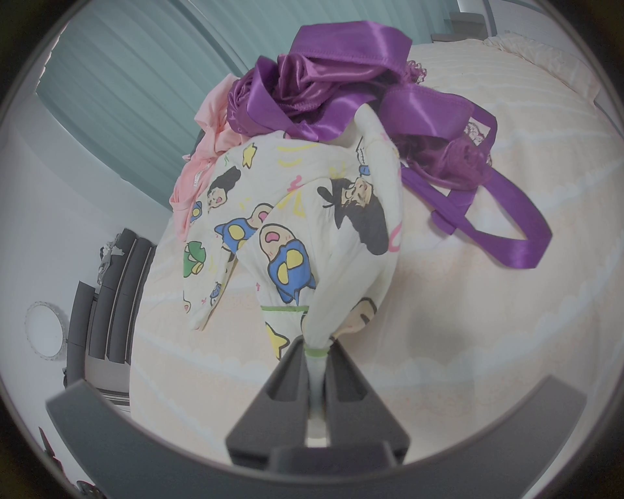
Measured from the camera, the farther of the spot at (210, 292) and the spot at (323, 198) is the spot at (210, 292).
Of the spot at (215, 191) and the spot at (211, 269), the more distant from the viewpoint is the spot at (211, 269).
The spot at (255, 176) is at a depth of 106 mm.
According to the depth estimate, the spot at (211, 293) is 151 mm from the camera.
